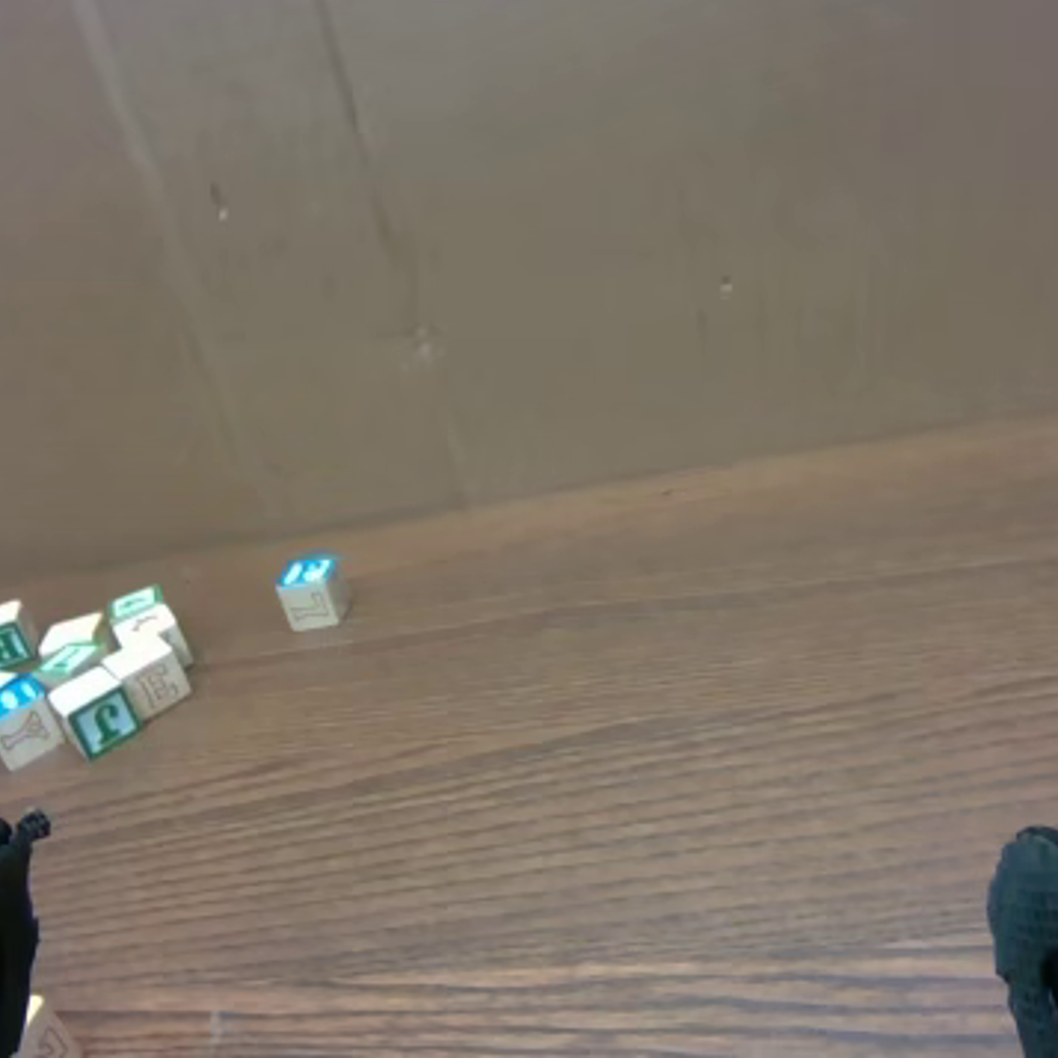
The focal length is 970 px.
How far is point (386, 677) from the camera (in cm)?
48.6
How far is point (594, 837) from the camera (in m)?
0.354
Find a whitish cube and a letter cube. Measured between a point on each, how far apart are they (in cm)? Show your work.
Whitish cube: pixel (143, 662), depth: about 49.4 cm
Letter cube: pixel (315, 594), depth: about 53.8 cm
Difference across the image: about 8.5 cm
Depth difference = 53.8 - 49.4 = 4.4 cm
Straight-line distance = sqrt(difference across the image^2 + depth difference^2) = sqrt(8.5^2 + 4.4^2) = 9.6 cm
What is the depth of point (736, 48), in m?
0.517
